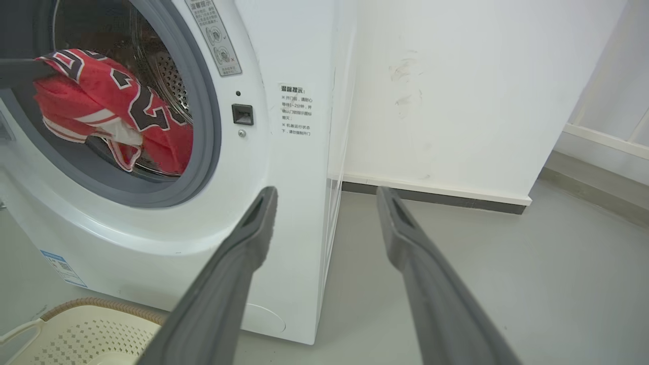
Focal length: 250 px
camera-nearest of the surface at [535, 118] and the surface at [568, 162]: The surface at [535, 118]
the surface at [568, 162] to the surface at [567, 287] dist: 82.8 cm
the surface at [555, 66] observed depth: 66.0 cm
which farther the surface at [452, 221] vs the surface at [567, 287]: The surface at [452, 221]
the surface at [436, 82] z distance from camera: 74.8 cm
point-to-point distance the surface at [535, 118]–the surface at [436, 82]: 32.6 cm
depth to the surface at [235, 44]: 23.7 cm
